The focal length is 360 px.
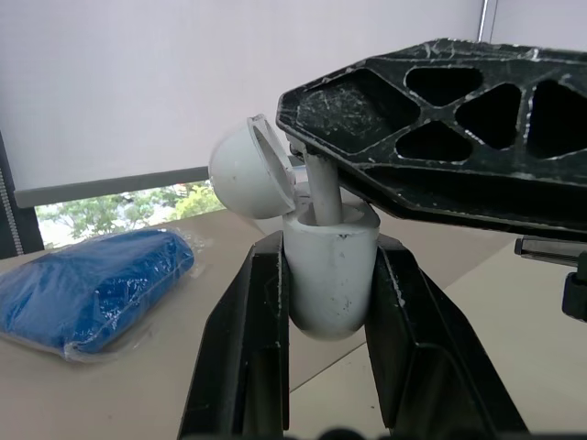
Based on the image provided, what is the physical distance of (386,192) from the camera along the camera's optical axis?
6.0cm

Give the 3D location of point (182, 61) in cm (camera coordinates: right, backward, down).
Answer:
(-20.4, -66.2, -29.6)

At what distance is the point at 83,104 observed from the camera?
1.938 ft

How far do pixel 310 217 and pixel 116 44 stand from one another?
669 millimetres

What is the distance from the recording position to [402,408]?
0.065 meters

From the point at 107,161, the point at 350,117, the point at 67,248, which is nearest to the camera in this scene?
the point at 350,117

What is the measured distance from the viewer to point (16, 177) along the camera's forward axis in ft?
1.853

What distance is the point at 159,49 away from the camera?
633mm

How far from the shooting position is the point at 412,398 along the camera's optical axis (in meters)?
0.063

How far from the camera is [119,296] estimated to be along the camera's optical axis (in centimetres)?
28.2

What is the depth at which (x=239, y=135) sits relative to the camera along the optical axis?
6.8cm

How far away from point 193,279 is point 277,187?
0.341 m

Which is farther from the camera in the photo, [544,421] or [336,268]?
[544,421]

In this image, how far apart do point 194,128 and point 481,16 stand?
914mm

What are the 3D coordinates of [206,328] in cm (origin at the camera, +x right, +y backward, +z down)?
(-1.5, -6.4, 1.9)

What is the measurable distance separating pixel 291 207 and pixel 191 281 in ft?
1.093

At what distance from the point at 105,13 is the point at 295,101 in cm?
66.8

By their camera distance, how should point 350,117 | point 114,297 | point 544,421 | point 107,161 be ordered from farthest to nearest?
point 107,161
point 114,297
point 544,421
point 350,117

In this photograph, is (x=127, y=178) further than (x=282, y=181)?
Yes

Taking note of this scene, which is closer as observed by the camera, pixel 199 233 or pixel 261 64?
pixel 199 233

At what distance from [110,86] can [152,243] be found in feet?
1.324

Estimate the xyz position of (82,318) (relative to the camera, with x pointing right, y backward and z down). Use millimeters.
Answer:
(-151, -257, 69)

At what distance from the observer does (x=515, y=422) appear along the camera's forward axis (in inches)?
2.05
